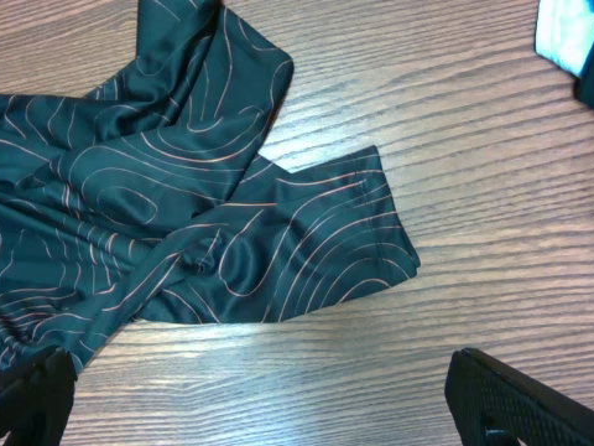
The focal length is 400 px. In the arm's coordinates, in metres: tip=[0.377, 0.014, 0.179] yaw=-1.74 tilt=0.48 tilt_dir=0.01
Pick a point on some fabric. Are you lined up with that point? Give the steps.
Fabric: at (74, 216)
Spot straight below the gripper: (286, 285)
Offset right in the picture ≈ -0.158 m
Offset up in the picture ≈ 0.047 m
Picture right, in the arm's axes = (cos(yaw), sin(yaw)) = (cos(-1.74), sin(-1.74)) = (-0.168, -0.986)
Picture up, in the arm's axes = (-sin(yaw), cos(yaw)) = (0.986, -0.168)
Move = offset right · picture right + offset up · picture up = -0.158 · (-0.168, -0.986) + 0.047 · (0.986, -0.168) = (0.073, 0.148) m
Goal = tip + move = (0.377, 0.014) + (0.073, 0.148) = (0.450, 0.162) m
Length of the move = √(0.073² + 0.148²) = 0.165 m
Lined up (within 0.02 m)? 0.165 ≥ 0.02, so no
